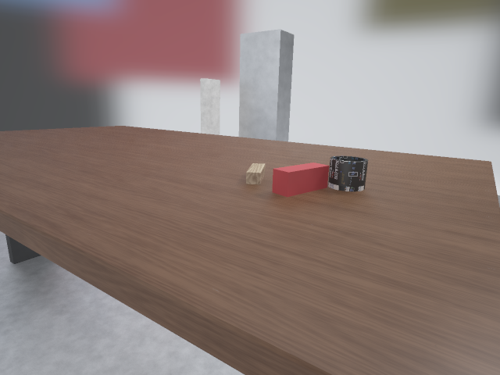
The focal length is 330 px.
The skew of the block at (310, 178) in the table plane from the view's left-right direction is 40°.
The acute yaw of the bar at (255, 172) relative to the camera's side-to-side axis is 82°.
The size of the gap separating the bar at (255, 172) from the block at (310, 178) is 4.5 cm.
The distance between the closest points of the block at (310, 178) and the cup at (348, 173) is 0.4 cm.
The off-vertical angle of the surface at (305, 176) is 0°.
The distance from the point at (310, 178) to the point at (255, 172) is 9.3 cm.
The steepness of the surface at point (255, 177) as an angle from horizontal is 90°.
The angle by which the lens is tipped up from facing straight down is 75°.
